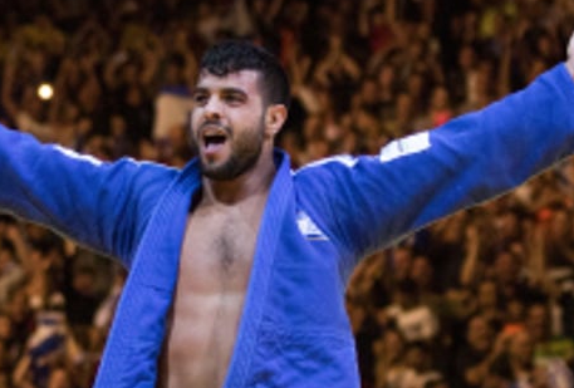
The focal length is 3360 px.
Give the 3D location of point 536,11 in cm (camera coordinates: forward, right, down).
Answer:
(2400, 178, -130)

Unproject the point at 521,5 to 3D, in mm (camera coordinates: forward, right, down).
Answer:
(24374, 1698, -1362)

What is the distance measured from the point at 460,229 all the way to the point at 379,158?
43.5ft

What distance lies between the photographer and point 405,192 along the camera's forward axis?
7.51 m

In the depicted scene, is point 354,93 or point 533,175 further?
point 354,93

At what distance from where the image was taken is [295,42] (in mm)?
25683

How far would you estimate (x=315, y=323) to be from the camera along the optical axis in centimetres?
732

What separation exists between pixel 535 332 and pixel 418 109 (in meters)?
4.01

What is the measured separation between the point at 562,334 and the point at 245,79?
470 inches

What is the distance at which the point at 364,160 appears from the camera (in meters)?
7.70

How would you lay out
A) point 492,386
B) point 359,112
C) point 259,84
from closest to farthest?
point 259,84, point 492,386, point 359,112

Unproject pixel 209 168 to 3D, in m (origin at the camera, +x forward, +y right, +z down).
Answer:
(7.50, -0.17, -0.06)

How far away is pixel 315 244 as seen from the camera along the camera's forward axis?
745 centimetres

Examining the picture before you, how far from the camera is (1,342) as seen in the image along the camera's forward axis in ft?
69.9

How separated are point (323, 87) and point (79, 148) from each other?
6.37ft

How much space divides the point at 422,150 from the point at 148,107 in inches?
691

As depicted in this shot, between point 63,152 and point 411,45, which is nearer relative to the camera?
point 63,152

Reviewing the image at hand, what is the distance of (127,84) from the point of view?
25.5m

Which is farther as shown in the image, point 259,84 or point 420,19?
point 420,19

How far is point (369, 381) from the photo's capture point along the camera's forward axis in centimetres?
1950

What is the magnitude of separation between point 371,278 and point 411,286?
579 mm

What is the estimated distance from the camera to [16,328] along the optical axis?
2160 centimetres

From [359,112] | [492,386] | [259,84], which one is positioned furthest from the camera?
[359,112]
